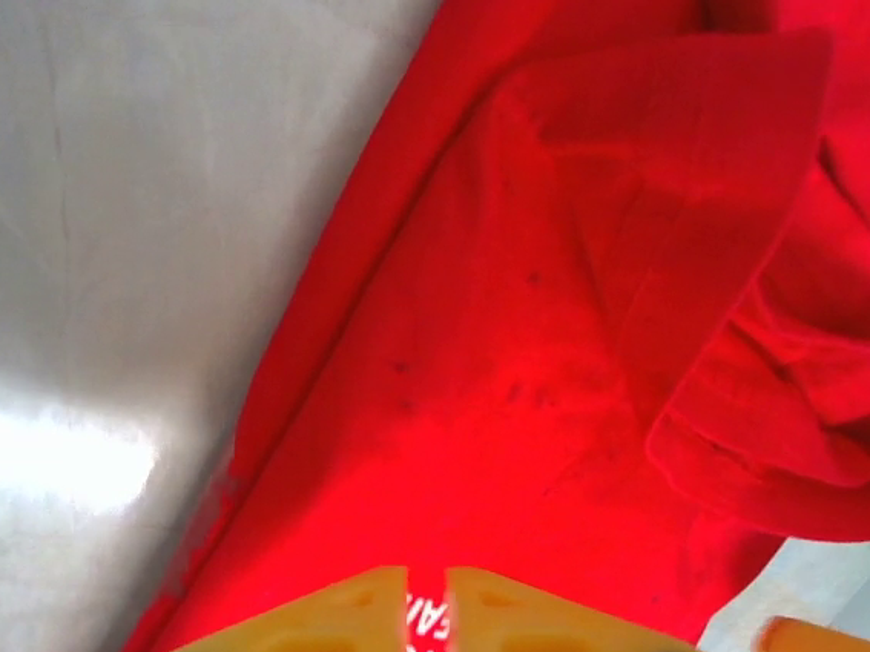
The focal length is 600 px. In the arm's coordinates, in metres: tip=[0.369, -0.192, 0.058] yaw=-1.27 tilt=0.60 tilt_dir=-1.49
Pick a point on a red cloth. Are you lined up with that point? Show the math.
Red cloth: pixel (593, 352)
Where the gripper would land, going straight down: (342, 491)
Error right in the image ≈ 0.060 m
Error up in the image ≈ 0.013 m
Image right, in the arm's axes = (cos(yaw), sin(yaw)) = (cos(-1.27), sin(-1.27)) = (0.296, -0.955)
Image up, in the arm's axes = (-sin(yaw), cos(yaw)) = (0.955, 0.296)
Move = error right · image right + error up · image up = 0.060 · (0.296, -0.955) + 0.013 · (0.955, 0.296) = (0.030, -0.053) m
New position = tip + move = (0.369, -0.192) + (0.030, -0.053) = (0.399, -0.245) m
Length of the move = √(0.030² + (-0.053)²) = 0.061 m
Lined up (within 0.02 m)? 0.061 ≥ 0.02, so no
